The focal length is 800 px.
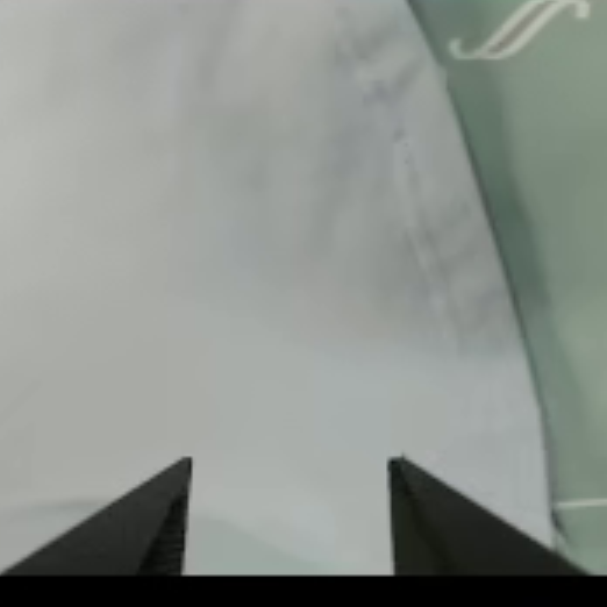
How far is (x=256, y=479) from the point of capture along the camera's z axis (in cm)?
27.3

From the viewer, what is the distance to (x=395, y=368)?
0.231 m

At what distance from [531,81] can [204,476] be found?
174 millimetres

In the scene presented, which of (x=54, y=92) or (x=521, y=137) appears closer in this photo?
(x=521, y=137)

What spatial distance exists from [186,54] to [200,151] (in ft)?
0.096

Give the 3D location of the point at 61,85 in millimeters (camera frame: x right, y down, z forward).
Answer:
(-84, -75, 276)

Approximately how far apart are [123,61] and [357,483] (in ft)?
0.504

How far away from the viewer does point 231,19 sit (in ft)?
0.761

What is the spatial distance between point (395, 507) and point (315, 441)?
0.232 feet

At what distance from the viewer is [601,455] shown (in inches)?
8.02

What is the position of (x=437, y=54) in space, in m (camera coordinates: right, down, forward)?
(0.033, -0.062, 0.201)

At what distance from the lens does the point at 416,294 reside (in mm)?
221

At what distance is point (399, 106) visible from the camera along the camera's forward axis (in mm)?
210

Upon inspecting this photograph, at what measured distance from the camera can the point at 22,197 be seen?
0.994ft

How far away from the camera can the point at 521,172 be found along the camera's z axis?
0.647 ft

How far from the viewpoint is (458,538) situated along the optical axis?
0.146 metres

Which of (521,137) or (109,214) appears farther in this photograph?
(109,214)

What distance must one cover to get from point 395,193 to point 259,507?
0.123 meters

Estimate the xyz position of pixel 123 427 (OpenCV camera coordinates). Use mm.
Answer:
(-69, 48, 305)

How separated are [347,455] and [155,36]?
143mm
